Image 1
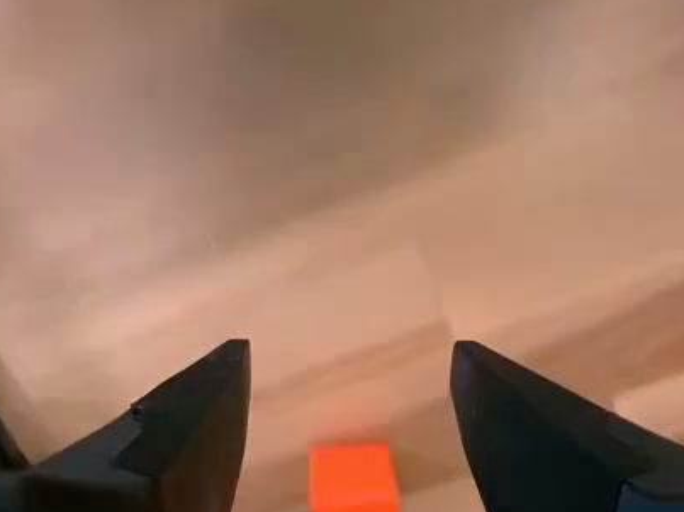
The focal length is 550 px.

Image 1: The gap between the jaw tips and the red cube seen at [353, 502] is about 10.4cm.
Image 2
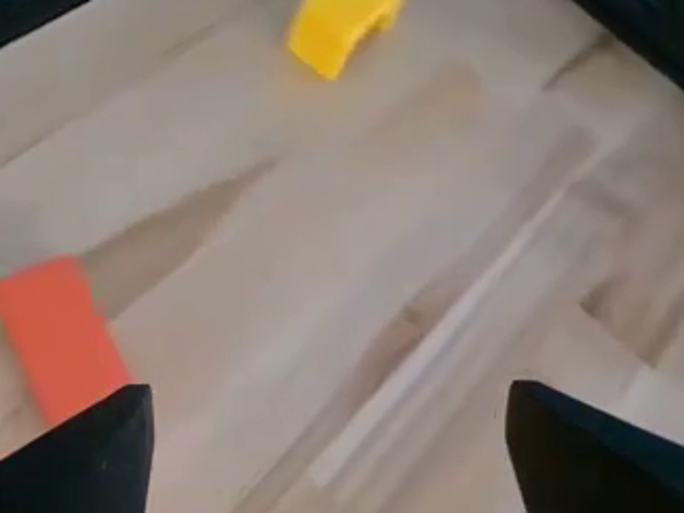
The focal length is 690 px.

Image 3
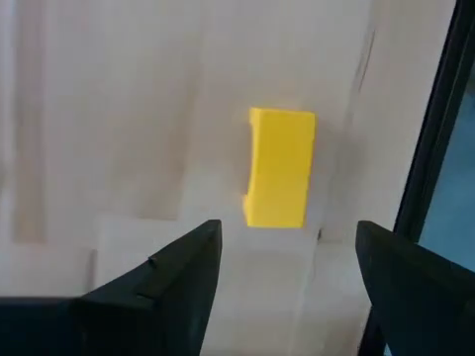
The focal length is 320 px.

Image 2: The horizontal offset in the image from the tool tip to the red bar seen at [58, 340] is 8.4cm left.
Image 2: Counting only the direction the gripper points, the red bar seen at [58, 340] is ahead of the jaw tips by 11.6cm.
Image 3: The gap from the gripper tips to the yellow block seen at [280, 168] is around 6.5cm.
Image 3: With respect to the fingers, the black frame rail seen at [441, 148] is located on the right.
